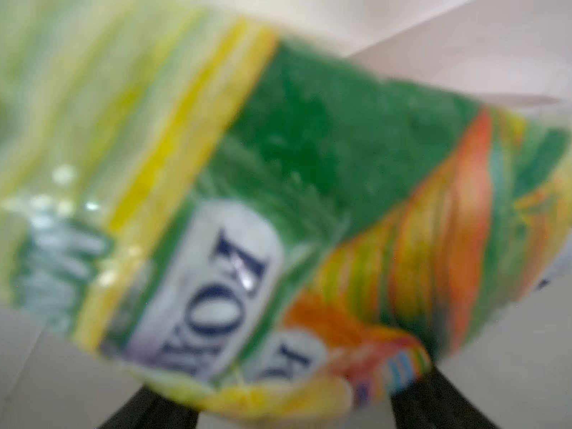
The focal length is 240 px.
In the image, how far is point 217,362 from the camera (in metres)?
0.075

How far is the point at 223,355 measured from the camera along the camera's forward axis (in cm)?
7.3

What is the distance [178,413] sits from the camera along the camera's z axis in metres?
0.065

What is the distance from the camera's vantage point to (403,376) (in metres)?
0.078

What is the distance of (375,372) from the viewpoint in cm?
7.8
